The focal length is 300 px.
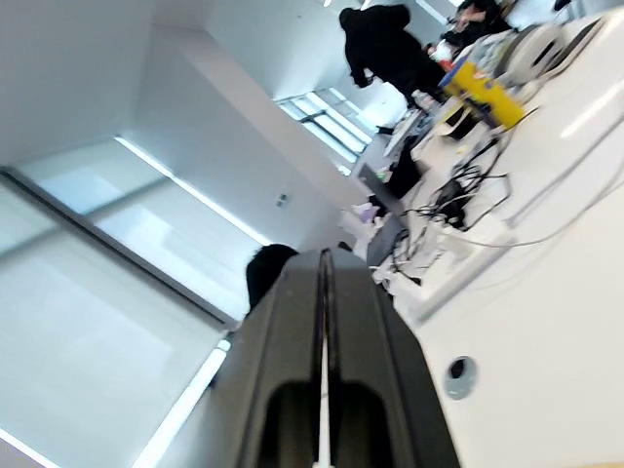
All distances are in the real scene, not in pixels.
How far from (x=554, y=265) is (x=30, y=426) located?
6.958 feet

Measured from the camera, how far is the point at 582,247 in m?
0.33

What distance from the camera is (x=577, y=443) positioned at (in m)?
0.22

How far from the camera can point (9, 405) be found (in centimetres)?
139.2

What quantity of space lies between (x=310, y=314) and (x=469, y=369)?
37.1 cm

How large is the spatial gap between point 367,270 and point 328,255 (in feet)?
0.04

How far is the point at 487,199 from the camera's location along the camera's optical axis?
0.61m

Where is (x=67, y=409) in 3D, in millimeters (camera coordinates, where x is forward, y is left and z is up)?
(1506, 1283, -828)

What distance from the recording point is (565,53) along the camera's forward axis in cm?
69.2

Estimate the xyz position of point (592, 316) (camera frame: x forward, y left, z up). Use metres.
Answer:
(0.272, -0.253, -0.064)

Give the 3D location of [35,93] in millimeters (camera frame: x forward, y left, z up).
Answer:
(1815, 1761, 962)

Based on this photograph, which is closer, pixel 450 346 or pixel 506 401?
pixel 506 401

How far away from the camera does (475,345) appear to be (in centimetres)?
38.0

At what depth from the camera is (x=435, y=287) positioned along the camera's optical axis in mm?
515

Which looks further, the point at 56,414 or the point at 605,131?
the point at 56,414

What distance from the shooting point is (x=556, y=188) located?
43.4cm

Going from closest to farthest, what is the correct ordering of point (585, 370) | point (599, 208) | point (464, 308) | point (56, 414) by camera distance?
1. point (585, 370)
2. point (599, 208)
3. point (464, 308)
4. point (56, 414)

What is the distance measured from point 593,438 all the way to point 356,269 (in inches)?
10.62

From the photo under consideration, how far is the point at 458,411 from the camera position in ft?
1.11

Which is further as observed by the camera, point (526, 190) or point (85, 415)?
point (85, 415)

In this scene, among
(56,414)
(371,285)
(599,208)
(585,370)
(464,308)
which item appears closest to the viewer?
(371,285)

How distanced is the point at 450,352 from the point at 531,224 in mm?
221

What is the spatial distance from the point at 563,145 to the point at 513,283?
0.918ft
